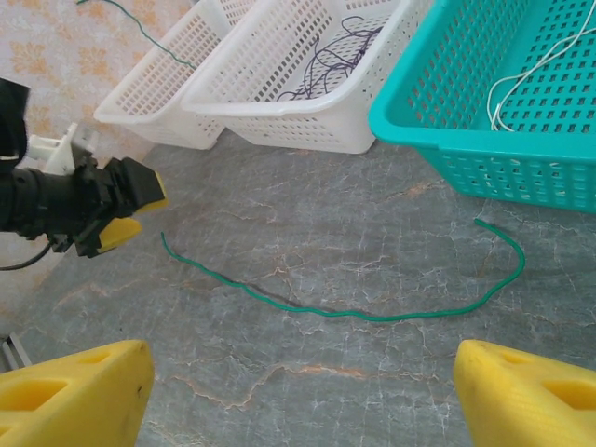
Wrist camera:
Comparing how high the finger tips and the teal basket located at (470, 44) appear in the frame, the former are lower.
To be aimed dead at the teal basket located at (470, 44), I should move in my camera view up.
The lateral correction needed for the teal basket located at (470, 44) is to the right.
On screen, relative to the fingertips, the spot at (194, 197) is higher.
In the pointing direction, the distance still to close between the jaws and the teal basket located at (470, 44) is 280 mm.
